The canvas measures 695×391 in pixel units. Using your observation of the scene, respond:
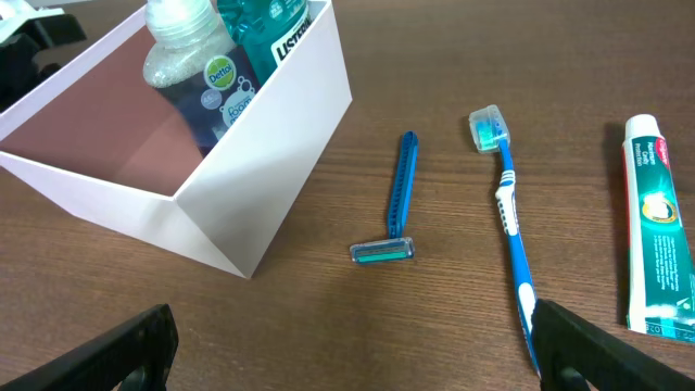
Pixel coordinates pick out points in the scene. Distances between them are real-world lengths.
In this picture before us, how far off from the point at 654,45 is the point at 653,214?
0.201 m

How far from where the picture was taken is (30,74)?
0.952 feet

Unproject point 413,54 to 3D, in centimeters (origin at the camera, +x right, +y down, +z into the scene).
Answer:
(7.0, -14.2, 35.9)

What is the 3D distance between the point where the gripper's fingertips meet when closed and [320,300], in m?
0.129

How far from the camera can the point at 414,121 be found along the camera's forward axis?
299mm

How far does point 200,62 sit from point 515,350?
0.236 metres

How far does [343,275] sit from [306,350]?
50 mm

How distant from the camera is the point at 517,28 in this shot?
1.160 feet

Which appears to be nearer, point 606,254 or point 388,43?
point 606,254

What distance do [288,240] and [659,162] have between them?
237 mm

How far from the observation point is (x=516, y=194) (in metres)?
0.237

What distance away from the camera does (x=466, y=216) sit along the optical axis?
0.235 metres

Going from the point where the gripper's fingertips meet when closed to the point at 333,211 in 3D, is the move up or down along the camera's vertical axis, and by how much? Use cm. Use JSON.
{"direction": "up", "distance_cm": 2.2}

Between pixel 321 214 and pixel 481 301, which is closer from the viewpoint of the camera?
pixel 481 301

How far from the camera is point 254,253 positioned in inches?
9.29

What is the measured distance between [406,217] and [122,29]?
0.304m

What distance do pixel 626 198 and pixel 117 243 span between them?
36.6 cm

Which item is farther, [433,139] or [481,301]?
[433,139]

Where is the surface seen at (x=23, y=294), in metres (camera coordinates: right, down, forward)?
(-0.245, 0.077, 0.266)

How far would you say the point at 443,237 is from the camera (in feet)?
0.751

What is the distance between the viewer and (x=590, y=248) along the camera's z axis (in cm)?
20.6

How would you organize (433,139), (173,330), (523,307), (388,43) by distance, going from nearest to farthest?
(173,330) → (523,307) → (433,139) → (388,43)

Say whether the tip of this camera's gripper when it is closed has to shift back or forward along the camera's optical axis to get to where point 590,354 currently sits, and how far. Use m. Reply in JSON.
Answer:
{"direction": "back", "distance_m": 0.024}

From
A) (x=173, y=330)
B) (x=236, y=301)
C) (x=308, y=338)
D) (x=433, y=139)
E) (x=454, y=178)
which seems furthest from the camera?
(x=433, y=139)

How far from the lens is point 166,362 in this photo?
91mm

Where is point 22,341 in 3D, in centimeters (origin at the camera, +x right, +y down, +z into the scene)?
(-22.3, 10.2, 24.2)

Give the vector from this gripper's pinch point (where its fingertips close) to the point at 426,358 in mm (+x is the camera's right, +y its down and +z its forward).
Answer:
(44, 53, 93)
